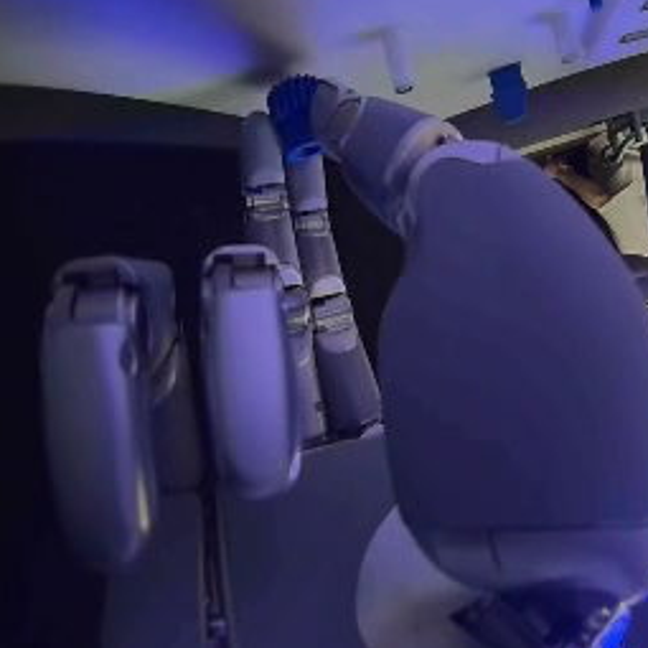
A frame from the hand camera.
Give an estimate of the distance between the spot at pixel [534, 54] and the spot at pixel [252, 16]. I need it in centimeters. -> Approx. 14.6 centimeters.
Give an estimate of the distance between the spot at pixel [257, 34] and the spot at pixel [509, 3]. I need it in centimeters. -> Approx. 9.1 centimeters.
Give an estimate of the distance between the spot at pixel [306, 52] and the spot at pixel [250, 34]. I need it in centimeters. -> Approx. 2.6 centimeters.
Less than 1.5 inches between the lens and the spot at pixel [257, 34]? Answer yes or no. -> No.
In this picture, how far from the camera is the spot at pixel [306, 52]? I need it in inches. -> Approx. 4.2 inches.
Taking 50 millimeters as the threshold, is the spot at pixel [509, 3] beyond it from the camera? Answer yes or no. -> Yes.
